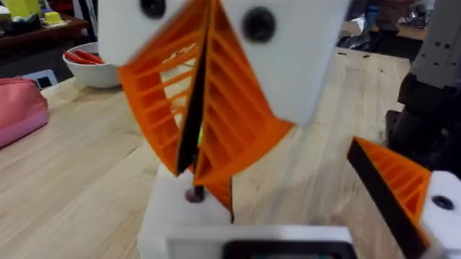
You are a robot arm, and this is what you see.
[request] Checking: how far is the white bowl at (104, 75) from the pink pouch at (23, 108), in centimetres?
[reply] 15.7 centimeters.
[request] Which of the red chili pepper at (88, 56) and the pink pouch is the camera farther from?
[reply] The red chili pepper.
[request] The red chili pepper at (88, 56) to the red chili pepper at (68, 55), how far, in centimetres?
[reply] 4.0 centimeters.
